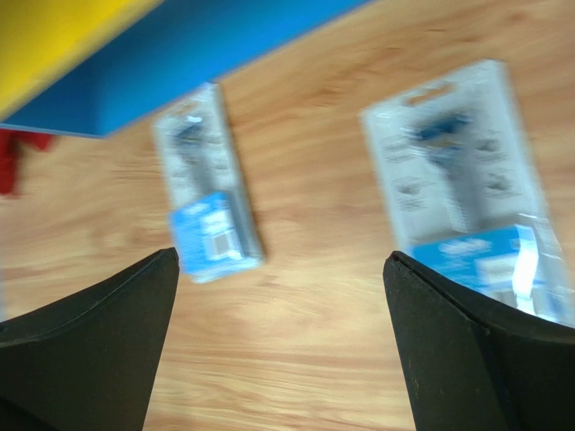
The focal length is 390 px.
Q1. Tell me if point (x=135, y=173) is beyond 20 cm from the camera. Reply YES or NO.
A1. YES

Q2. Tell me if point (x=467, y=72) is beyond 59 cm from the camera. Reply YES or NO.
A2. NO

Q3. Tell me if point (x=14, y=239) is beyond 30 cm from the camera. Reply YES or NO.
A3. YES

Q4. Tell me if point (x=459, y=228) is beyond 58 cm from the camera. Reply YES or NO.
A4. NO

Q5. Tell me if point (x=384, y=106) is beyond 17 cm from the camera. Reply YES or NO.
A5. YES

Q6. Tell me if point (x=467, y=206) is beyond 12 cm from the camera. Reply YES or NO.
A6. YES

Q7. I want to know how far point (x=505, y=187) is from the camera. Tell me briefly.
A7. Maybe 26.9 cm.

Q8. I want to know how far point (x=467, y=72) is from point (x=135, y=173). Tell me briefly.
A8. Roughly 37.9 cm in a straight line.

